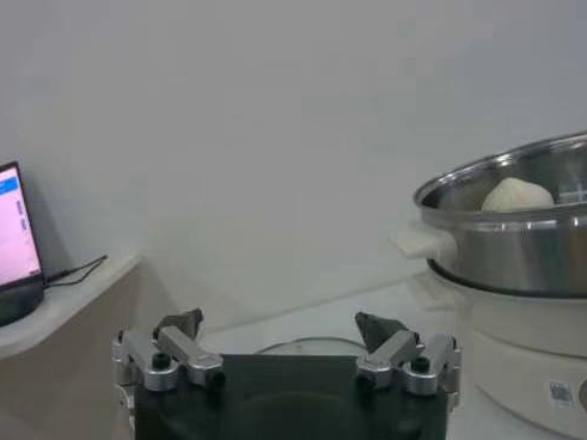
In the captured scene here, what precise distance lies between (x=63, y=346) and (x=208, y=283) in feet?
1.236

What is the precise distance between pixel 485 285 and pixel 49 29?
82.0 centimetres

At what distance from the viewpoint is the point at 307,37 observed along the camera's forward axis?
2.245 feet

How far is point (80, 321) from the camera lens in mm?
826

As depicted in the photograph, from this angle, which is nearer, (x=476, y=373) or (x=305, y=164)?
(x=476, y=373)

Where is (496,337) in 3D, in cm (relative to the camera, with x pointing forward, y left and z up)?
(36.6, -18.3, -10.6)

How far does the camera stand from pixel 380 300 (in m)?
0.727

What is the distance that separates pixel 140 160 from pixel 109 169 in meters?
0.068

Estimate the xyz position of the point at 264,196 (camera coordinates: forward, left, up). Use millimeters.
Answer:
(753, 56, 44)

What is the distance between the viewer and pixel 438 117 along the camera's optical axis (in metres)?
0.706

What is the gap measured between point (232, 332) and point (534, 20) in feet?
2.497

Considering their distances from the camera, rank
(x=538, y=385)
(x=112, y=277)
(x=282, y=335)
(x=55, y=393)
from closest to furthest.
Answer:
(x=538, y=385) → (x=112, y=277) → (x=282, y=335) → (x=55, y=393)

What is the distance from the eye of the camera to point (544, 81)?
0.681m

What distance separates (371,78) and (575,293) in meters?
0.503

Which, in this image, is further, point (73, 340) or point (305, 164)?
point (73, 340)

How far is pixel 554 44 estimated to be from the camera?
0.667m

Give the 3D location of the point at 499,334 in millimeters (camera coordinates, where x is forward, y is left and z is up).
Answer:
(357, -180, -100)

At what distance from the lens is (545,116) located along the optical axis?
693mm

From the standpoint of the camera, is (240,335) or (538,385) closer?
(538,385)

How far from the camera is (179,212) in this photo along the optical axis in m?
0.766

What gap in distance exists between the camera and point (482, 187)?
1.674 feet

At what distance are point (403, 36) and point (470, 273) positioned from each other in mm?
484

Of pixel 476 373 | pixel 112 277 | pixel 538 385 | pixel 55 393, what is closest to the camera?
pixel 538 385
